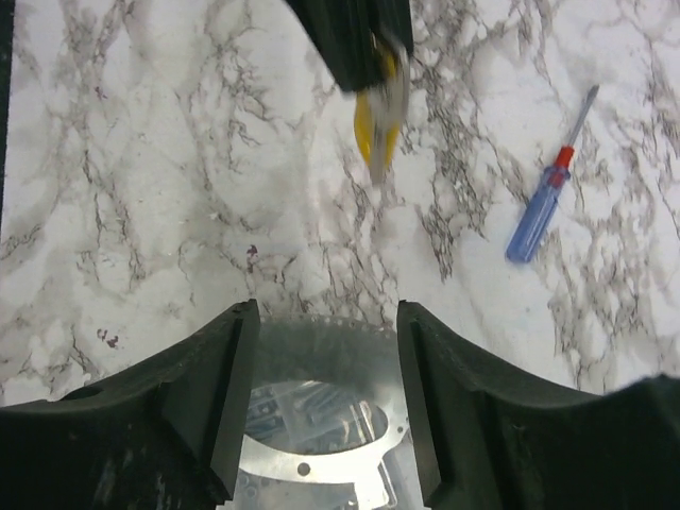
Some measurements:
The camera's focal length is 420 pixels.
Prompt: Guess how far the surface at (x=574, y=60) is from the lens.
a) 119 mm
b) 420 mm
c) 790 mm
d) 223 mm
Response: b)

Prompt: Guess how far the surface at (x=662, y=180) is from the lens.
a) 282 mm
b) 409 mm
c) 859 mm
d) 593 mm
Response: b)

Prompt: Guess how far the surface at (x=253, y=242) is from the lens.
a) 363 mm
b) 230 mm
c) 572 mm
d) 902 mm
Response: a)

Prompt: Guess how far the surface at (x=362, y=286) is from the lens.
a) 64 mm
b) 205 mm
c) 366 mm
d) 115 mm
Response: c)

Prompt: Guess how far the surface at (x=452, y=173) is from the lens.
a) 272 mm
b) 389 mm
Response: b)

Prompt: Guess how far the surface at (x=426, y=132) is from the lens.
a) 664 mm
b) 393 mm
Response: b)

